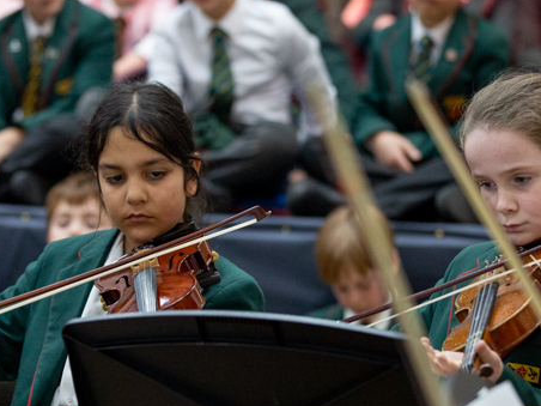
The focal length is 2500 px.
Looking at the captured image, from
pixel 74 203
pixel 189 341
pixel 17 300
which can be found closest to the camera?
pixel 189 341

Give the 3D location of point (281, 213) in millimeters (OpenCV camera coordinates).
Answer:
(35, 33, 7733)

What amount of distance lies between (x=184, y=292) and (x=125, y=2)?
6.00 meters

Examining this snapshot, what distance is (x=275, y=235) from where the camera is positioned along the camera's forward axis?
7.08m

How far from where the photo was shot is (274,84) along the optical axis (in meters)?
8.11

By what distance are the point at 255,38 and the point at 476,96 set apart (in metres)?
3.60

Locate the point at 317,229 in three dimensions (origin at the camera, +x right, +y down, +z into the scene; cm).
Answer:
(13, 7, 708)

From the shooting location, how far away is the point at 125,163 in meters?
4.58

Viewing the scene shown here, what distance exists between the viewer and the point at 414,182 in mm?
7289

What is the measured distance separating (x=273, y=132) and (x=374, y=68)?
24.8 inches

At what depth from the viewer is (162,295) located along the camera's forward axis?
439cm

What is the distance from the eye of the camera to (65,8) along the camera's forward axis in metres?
8.64

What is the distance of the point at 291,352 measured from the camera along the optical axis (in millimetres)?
3602

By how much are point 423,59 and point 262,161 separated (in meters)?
0.65

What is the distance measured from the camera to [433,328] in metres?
4.40

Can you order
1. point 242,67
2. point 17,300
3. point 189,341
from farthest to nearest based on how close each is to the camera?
point 242,67 → point 17,300 → point 189,341

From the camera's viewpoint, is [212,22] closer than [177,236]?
No

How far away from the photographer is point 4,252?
7476 millimetres

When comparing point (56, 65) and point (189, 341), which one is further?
point (56, 65)

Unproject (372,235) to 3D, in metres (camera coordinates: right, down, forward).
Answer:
(0.10, 0.03, 2.34)

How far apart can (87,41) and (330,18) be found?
3.87 m

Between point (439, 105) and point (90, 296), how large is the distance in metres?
3.41

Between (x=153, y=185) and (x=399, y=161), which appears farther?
(x=399, y=161)
